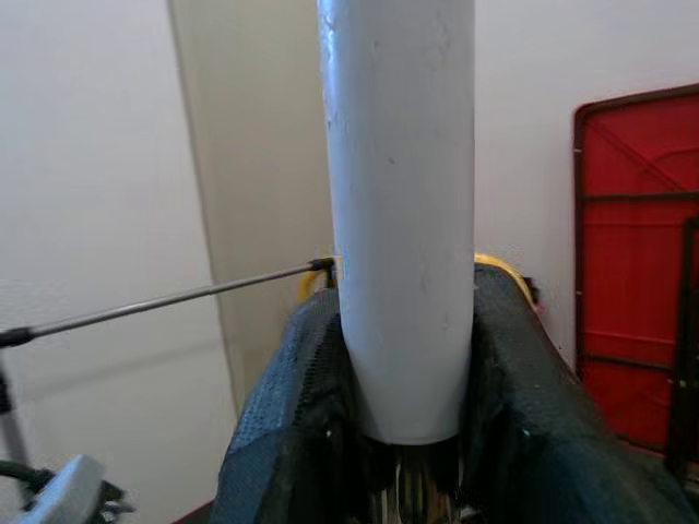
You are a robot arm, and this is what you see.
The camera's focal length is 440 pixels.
[INFO] nearer to lens (the broom handle at 403,209 / the surface at 202,176): broom handle at 403,209
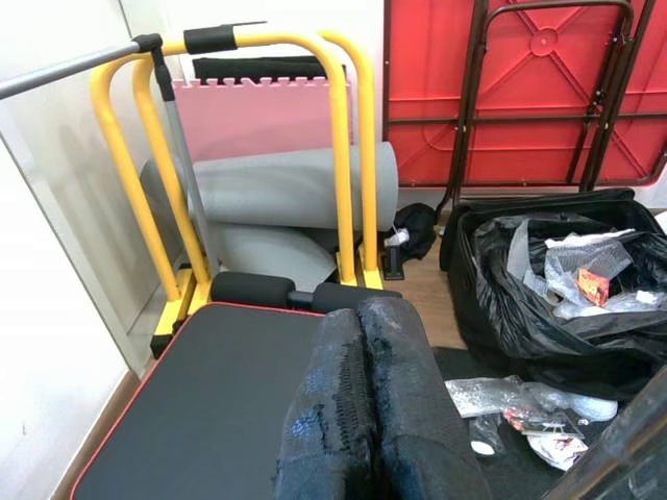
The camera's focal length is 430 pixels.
[INFO] nearer to lens (the surface at 352,163 / the surface at 176,372): surface at 176,372
